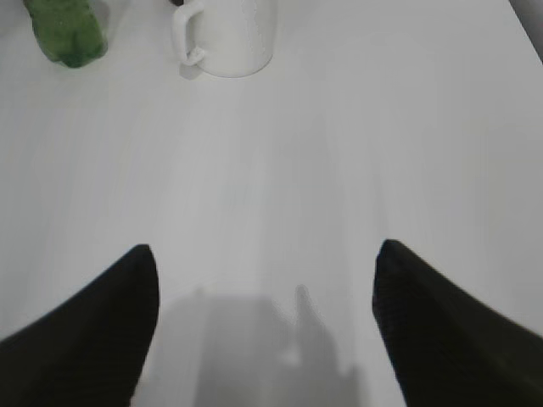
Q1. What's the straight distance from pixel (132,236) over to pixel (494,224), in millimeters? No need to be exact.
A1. 264 mm

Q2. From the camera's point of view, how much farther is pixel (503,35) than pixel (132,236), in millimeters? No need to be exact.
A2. 148 mm

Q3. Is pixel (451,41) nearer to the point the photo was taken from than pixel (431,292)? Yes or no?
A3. no

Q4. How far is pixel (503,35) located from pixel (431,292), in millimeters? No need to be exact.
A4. 450 mm

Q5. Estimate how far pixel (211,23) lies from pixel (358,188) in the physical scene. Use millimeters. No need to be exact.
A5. 186 mm

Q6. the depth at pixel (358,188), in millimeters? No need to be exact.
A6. 326 mm

